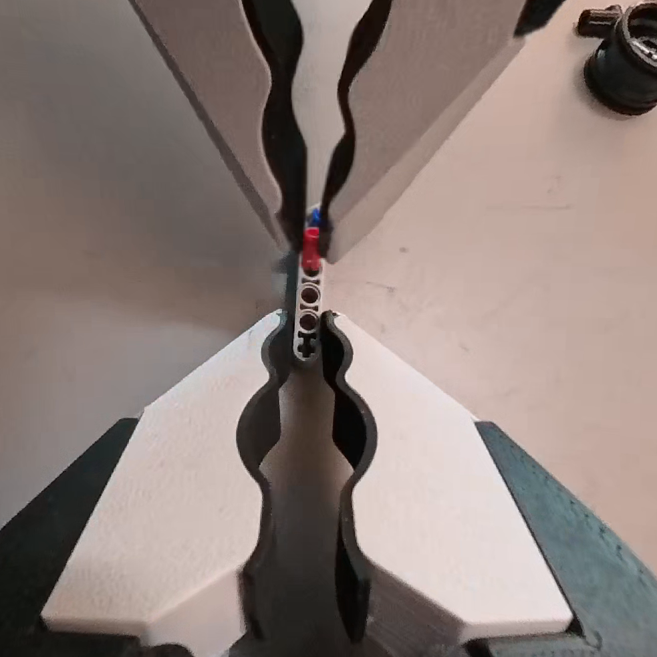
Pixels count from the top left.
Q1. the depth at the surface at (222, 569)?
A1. I'd estimate 7 cm.

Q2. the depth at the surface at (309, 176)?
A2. I'd estimate 17 cm.

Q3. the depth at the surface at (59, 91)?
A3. I'd estimate 17 cm.

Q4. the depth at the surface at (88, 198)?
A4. I'd estimate 16 cm.

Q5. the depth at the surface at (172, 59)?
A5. I'd estimate 9 cm.

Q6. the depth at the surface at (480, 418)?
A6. I'd estimate 16 cm.

